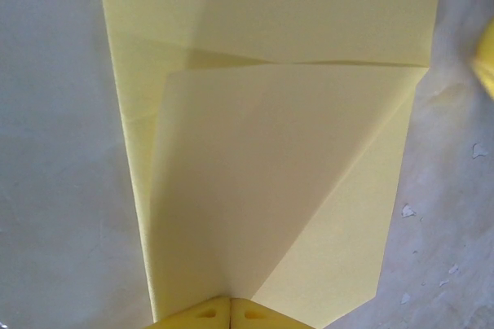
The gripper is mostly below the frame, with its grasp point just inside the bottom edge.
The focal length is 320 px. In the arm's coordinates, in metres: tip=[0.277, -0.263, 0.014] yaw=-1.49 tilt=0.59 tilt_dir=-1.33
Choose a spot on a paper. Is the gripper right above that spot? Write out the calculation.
Paper: pixel (264, 146)
Going straight down, the gripper lands at: (227, 312)
Error right in the image ≈ 0.009 m
Error up in the image ≈ 0.049 m
Image right, in the arm's axes = (cos(yaw), sin(yaw)) = (cos(-1.49), sin(-1.49)) = (0.081, -0.997)
Image up, in the arm's axes = (-sin(yaw), cos(yaw)) = (0.997, 0.081)
Move = error right × image right + error up × image up = 0.009 × (0.081, -0.997) + 0.049 × (0.997, 0.081) = (0.050, -0.005) m
Goal = tip + move = (0.277, -0.263) + (0.050, -0.005) = (0.327, -0.268) m
Length of the move = √(0.050² + (-0.005)²) = 0.050 m
Lined up (within 0.02 m)? 0.050 ≥ 0.02, so no
